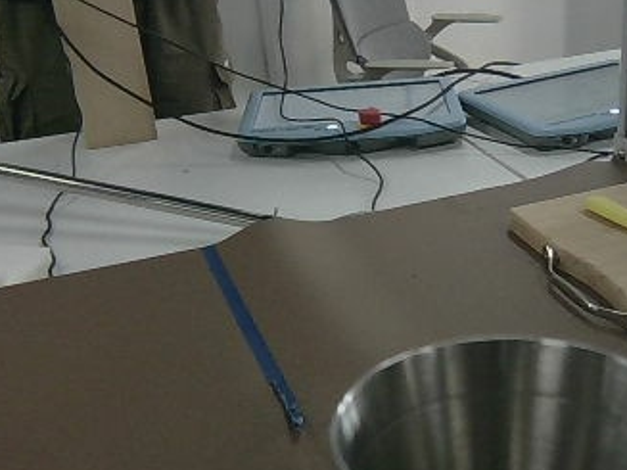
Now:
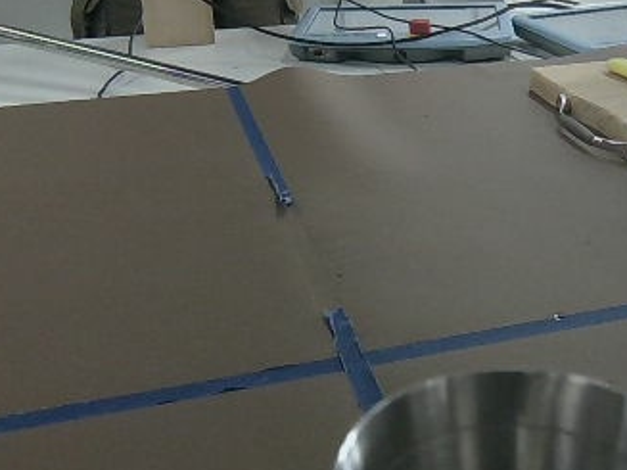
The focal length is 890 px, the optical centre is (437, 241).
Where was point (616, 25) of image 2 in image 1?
[563, 97]
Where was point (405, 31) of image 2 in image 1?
[355, 122]
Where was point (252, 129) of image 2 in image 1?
[238, 312]
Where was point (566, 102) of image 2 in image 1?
[553, 256]
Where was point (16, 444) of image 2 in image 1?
out of view
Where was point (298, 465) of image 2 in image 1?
out of view
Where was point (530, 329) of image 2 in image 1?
out of view
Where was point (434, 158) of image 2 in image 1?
[434, 342]
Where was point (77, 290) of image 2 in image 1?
out of view
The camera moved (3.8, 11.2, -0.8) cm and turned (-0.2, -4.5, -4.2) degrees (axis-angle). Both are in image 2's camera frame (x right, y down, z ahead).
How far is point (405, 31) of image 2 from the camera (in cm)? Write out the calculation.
Same point in image 1: (355, 122)
Lens distortion: small
Corrected for the turn = (355, 122) rotated by (0.2, 4.5, 4.2) degrees = (434, 116)
Parallax in y = 116 - 31 = 85 px
Pixels from centre = 116 - 241 = -125 px
Depth = (focal length * move down - pixels from centre * move ahead) / parallax = (890 * 11.2 - (-125) * (-0.8)) / 85 = (9968 - 100) / 85 = 9868 / 85 = 116.1 cm
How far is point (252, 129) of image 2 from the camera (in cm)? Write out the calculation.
Same point in image 1: (238, 312)
Lens distortion: small
Corrected for the turn = (238, 312) rotated by (0.2, 4.5, 4.2) degrees = (306, 296)
Parallax in y = 296 - 129 = 167 px
Pixels from centre = 296 - 241 = 55 px
Depth = (focal length * move down - pixels from centre * move ahead) / parallax = (890 * 11.2 - 55 * (-0.8)) / 167 = (9968 - (-44)) / 167 = 10012 / 167 = 60.0 cm
